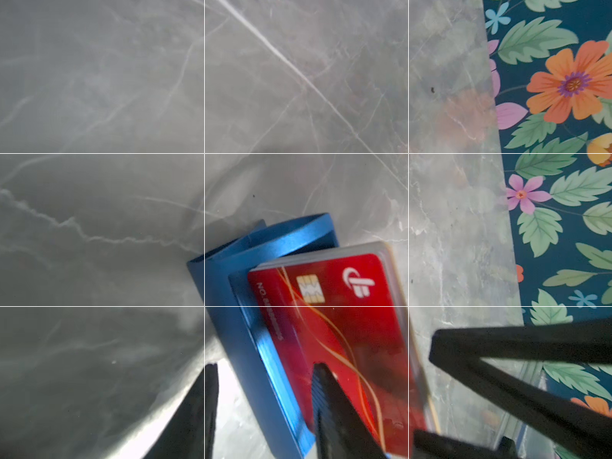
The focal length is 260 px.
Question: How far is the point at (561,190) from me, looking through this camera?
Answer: Approx. 453 millimeters

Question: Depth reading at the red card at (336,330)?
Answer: Approx. 96 millimeters

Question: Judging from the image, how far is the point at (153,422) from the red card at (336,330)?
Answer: Approx. 78 millimeters

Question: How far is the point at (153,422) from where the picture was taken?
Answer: Approx. 91 millimeters

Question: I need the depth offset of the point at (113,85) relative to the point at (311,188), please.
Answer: Approx. -68 millimeters

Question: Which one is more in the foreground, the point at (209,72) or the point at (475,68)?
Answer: The point at (209,72)

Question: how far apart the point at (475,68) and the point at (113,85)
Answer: Approx. 419 millimeters

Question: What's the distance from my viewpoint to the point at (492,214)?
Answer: Approx. 387 millimeters

